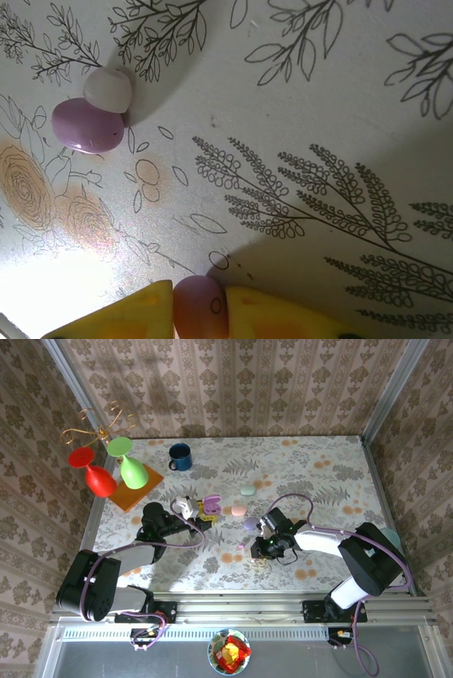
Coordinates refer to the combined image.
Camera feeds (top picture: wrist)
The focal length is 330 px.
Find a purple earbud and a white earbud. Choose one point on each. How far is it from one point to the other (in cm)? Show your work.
Purple earbud: at (88, 127), depth ≈ 8.5 cm
White earbud: at (109, 88), depth ≈ 8.1 cm
Gap in the image plane ≈ 1.1 cm
Depth gap = 8.5 - 8.1 = 0.4 cm
Straight-line distance = √(gap in the image plane² + depth gap²) = √(1.1² + 0.4²) = 1.2 cm
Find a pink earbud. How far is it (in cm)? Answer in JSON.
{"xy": [199, 310], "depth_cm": 8.6}
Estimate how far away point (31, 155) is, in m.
0.128
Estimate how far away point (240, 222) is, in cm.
8.4
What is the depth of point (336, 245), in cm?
7.2
